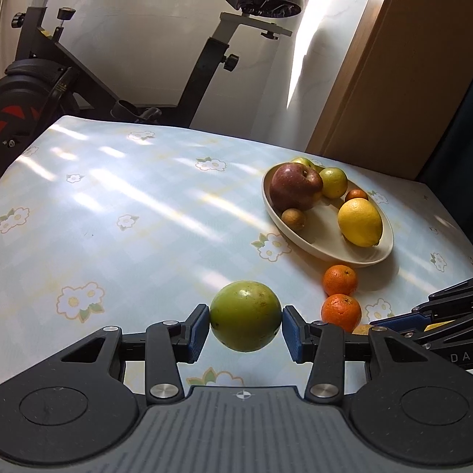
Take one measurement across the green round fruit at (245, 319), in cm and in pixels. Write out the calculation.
True span ≈ 4.1 cm
Edges: (245, 280), (245, 352)
Span in pixels = 352 - 280 = 72 px
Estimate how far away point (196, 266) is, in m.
0.262
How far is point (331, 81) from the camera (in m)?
0.506
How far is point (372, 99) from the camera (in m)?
0.453
